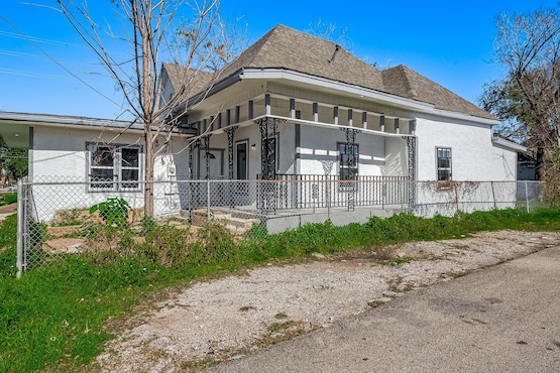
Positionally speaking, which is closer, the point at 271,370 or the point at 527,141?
the point at 271,370

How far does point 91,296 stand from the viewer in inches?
167

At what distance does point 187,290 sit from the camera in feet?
15.2

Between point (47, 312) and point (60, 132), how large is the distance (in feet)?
28.4

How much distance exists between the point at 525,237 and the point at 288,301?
8131mm

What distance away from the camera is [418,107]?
39.1ft

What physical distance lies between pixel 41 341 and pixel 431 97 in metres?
14.4

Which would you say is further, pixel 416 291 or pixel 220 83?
pixel 220 83

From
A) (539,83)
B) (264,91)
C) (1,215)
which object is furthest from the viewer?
(539,83)

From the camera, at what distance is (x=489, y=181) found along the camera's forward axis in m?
13.3

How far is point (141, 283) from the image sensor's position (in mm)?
4773

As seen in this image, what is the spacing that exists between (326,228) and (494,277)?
3520 mm

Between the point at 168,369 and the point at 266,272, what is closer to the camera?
the point at 168,369

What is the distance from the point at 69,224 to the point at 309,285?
738cm

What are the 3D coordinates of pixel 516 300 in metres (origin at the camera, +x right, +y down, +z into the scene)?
(2.92, 1.41, 4.33)

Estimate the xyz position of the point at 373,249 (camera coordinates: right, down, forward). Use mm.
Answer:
(2071, 1393, 7610)

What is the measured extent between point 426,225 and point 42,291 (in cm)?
882

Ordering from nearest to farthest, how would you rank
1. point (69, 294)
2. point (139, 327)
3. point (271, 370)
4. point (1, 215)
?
point (271, 370), point (139, 327), point (69, 294), point (1, 215)

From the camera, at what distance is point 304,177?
10.4 meters

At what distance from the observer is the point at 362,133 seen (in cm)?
1237

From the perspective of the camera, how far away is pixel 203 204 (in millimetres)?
12669

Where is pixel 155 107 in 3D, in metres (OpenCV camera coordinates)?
(-2.88, -1.84, 7.71)

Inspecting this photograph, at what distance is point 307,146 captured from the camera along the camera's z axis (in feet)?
35.2
